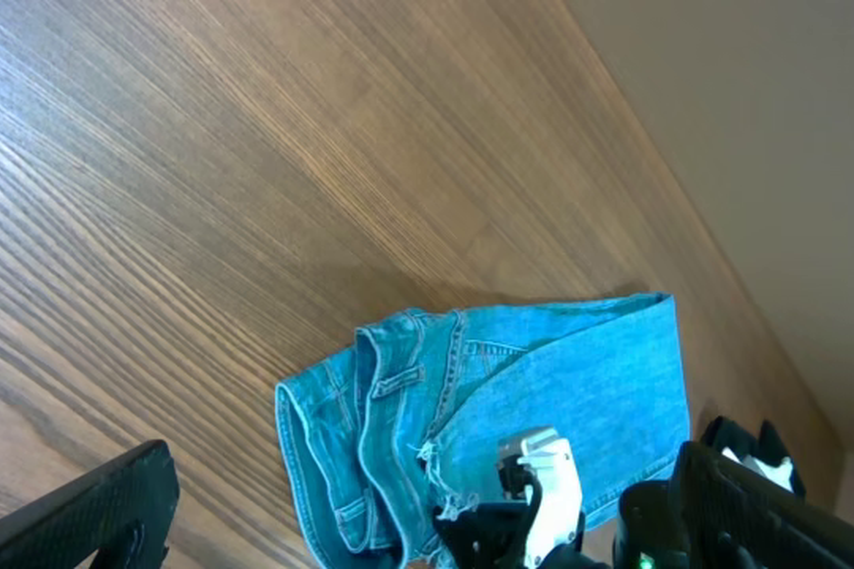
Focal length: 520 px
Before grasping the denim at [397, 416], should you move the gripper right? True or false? false
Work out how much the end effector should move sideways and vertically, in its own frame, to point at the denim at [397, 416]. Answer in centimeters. left by 2.4, then down by 20.5
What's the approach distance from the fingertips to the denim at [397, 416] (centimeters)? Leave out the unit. 25.5
